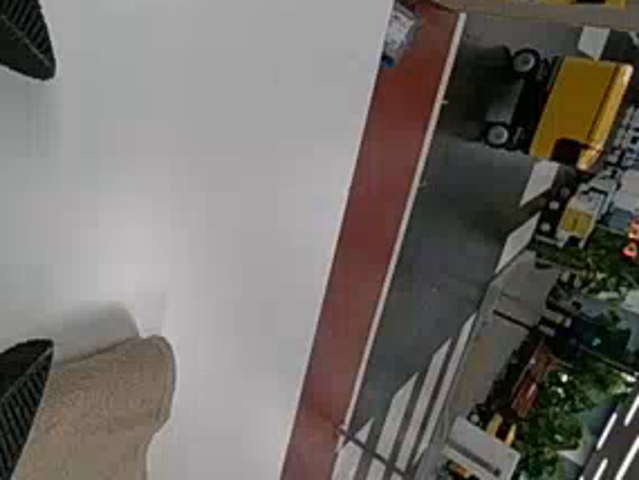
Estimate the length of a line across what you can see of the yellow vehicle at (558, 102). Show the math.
Actual size ≈ 71.0 cm
Edges: (544, 157), (571, 56)
Apparent size = sqrt((571 - 544)^2 + (157 - 56)^2) = 105 px
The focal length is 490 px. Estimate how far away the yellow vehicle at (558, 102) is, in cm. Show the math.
Depth = focal length * actual size / apparent size = 490 * 71.0 / 105 = 331.3 cm
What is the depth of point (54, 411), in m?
0.29
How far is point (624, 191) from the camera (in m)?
9.73
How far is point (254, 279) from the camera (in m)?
0.42
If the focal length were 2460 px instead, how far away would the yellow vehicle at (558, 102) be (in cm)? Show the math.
Depth = focal length * actual size / apparent size = 2460 * 71.0 / 105 = 1663.4 cm
